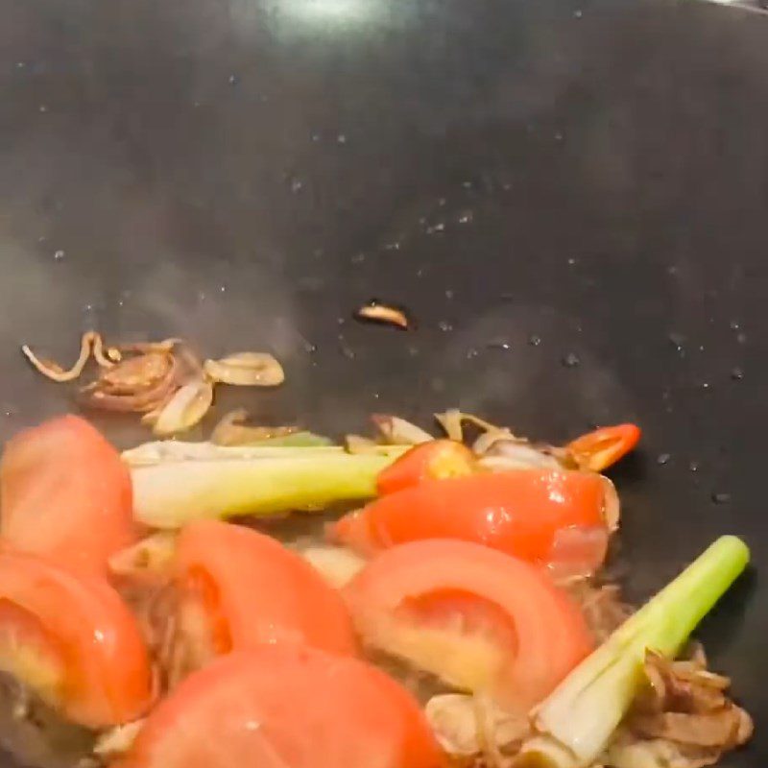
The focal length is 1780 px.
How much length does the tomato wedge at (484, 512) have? around 0.054m
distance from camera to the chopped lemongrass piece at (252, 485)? around 0.365m
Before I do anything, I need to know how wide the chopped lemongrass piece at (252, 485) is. around 0.013m
